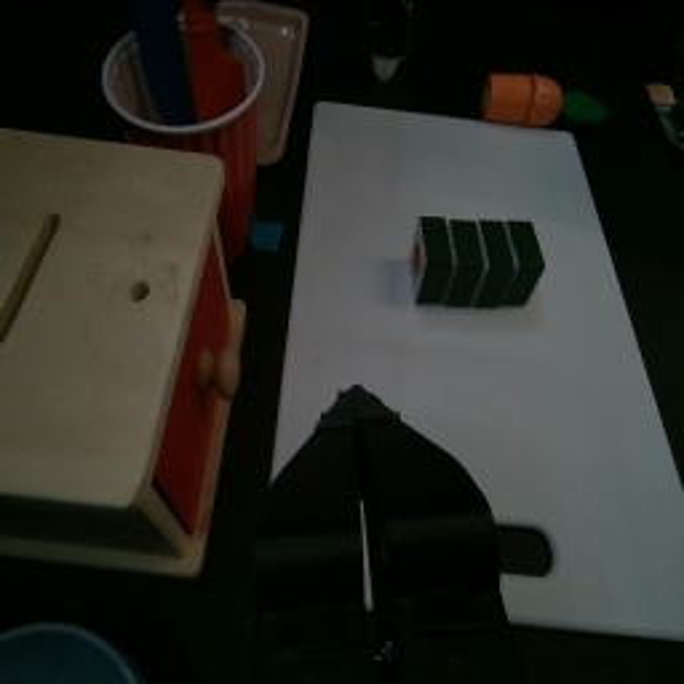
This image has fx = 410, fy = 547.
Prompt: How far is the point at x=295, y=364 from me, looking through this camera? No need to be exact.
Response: 30 centimeters

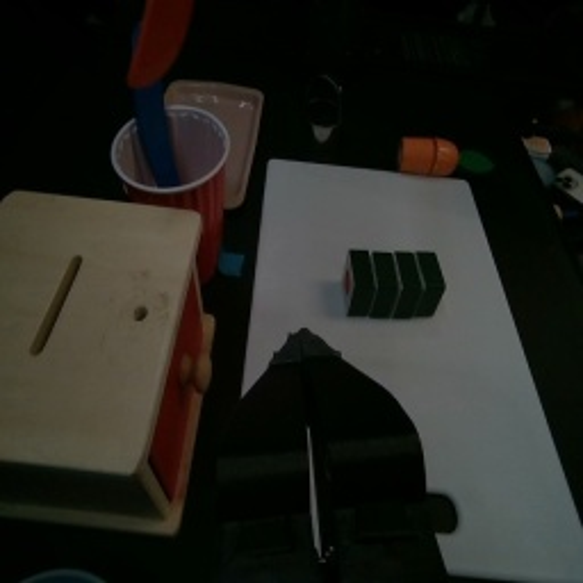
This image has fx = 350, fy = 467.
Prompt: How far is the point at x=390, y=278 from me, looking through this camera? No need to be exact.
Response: 33 centimeters

